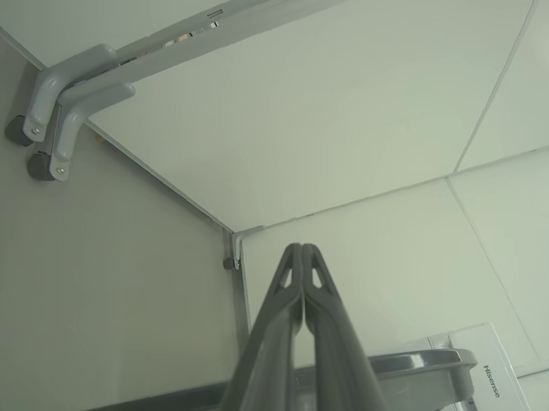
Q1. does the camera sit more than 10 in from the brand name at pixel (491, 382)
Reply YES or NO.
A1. YES.

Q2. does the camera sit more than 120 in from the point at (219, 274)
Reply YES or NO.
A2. NO.

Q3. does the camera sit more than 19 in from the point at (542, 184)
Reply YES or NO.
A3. YES.

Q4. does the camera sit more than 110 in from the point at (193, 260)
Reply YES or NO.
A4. NO.

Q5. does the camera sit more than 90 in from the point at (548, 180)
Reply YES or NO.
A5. NO.

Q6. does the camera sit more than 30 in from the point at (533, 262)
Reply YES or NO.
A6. YES.

